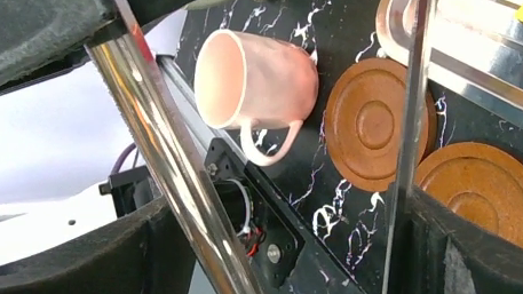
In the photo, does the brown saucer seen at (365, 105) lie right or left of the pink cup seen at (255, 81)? right
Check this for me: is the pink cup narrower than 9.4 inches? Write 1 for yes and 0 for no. 1
